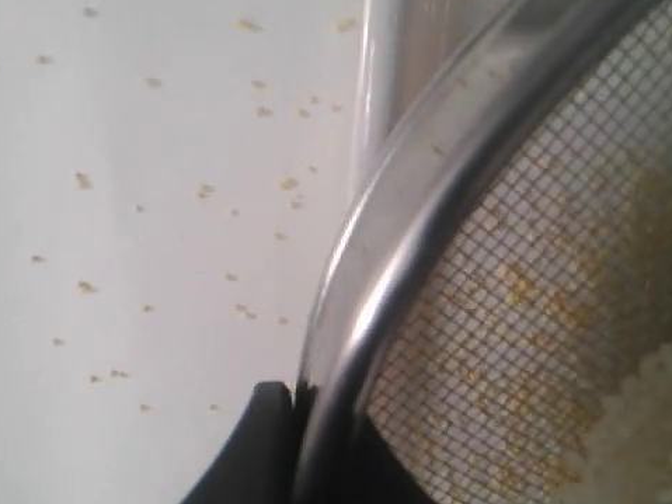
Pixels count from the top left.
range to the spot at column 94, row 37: 0.143 meters
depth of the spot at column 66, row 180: 0.152 meters
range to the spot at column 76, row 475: 0.178 meters
